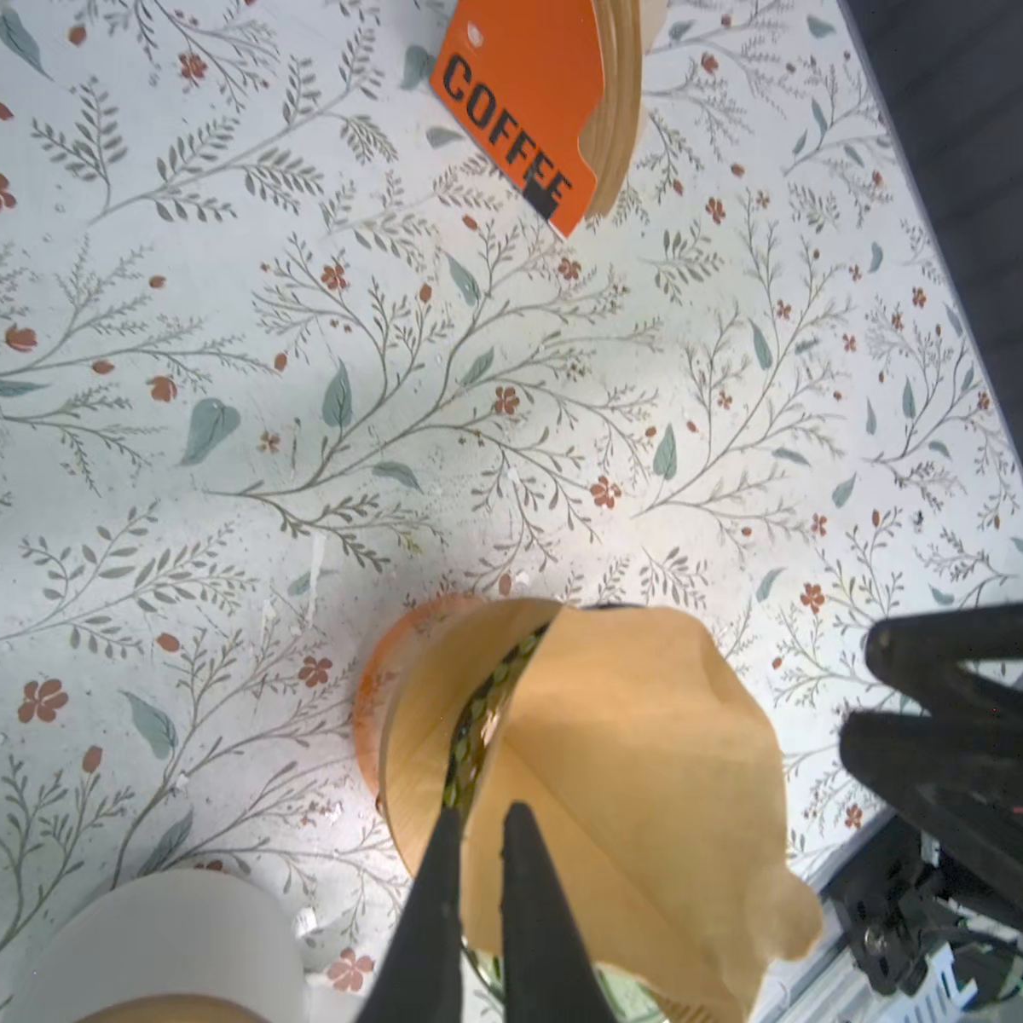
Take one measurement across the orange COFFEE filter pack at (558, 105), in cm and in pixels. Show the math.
Actual span ≈ 11.5 cm
Opposite edges: (430, 78), (639, 123)
Span in pixels = √((639 - 430)² + (123 - 78)²) = 214 px
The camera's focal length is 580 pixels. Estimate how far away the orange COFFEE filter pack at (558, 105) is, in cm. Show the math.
Distance = focal length · actual span / span in pixels = 580 · 11.5 / 214 = 31.2 cm
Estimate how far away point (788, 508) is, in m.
0.38
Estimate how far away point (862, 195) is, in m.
0.44
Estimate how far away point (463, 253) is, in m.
0.32
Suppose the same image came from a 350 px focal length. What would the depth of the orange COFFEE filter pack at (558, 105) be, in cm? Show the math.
Distance = focal length · actual span / span in pixels = 350 · 11.5 / 214 = 18.8 cm
